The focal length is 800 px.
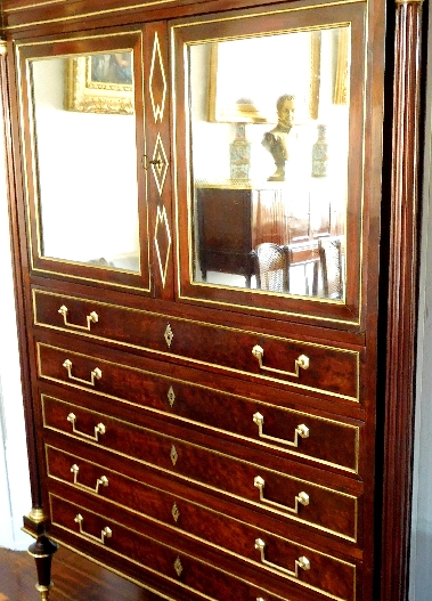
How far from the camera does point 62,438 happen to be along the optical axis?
241 cm

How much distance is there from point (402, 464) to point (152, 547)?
882mm

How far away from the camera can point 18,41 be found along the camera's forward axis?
7.40 feet

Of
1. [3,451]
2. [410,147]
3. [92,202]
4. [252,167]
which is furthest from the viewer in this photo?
[3,451]

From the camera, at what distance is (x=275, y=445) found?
1.81 m

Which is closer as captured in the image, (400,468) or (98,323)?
(400,468)

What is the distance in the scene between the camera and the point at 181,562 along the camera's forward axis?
2109 millimetres

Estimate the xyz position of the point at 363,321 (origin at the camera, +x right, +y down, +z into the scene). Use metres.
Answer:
(0.29, 0.04, 1.60)

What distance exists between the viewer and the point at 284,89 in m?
1.71

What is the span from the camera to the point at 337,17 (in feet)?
5.08

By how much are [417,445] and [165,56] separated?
1033mm

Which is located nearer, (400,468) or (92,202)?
(400,468)

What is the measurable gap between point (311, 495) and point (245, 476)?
0.20 m

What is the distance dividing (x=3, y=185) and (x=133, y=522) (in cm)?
126

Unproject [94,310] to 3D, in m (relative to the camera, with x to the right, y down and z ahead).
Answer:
(-0.33, 0.03, 2.19)

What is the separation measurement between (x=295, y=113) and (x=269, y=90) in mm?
84

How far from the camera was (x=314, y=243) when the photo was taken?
1.69 m

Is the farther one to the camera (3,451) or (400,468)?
(3,451)

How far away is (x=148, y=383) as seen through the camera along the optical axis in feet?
6.84

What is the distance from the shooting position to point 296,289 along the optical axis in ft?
5.62

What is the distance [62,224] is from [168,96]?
570 mm

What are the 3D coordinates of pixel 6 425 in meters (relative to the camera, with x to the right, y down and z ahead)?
(-0.77, 0.46, 2.96)

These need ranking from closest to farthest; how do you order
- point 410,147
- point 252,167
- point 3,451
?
1. point 410,147
2. point 252,167
3. point 3,451
